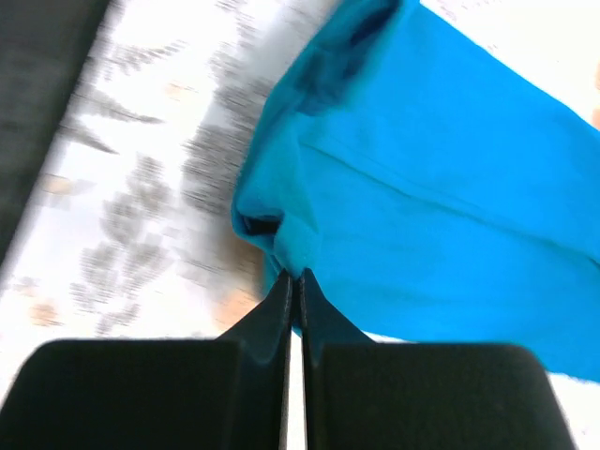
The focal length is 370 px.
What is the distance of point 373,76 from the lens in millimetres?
217

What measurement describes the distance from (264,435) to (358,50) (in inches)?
8.30

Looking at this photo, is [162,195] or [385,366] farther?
[162,195]

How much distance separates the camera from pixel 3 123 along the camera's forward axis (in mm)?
162

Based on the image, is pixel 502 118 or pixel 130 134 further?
pixel 502 118

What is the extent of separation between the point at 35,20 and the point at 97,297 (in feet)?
0.428

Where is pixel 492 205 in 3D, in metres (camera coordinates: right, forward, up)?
(0.140, 0.267, 0.017)

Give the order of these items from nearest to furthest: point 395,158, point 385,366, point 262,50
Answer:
point 385,366 → point 262,50 → point 395,158

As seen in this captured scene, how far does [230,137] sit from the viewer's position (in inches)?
7.85

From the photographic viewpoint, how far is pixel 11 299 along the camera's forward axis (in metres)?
0.172

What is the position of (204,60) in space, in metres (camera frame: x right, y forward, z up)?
(-0.050, 0.190, 0.087)

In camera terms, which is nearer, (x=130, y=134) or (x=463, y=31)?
(x=130, y=134)

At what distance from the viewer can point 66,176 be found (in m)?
0.174

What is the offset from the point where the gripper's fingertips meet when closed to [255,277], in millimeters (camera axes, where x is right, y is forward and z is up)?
(-25, 65, -9)

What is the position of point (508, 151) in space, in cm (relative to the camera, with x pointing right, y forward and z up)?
(15.2, 26.6, 5.7)

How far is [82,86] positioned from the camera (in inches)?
6.75

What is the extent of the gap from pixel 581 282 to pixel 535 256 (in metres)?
0.060

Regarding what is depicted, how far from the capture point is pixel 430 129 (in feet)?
0.782

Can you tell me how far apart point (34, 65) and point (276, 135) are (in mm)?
113

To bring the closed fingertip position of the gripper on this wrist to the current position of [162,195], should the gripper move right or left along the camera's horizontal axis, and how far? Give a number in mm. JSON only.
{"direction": "left", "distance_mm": 70}

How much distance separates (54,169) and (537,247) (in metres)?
0.333

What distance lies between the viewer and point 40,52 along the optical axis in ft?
0.538

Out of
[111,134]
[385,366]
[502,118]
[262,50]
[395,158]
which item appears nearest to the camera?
[385,366]

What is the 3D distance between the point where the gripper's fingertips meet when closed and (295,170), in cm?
6.7

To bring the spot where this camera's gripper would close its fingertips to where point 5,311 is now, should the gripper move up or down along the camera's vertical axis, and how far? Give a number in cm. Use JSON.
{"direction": "down", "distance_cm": 2.0}

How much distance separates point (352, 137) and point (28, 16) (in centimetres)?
16.5

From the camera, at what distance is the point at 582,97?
0.979 ft
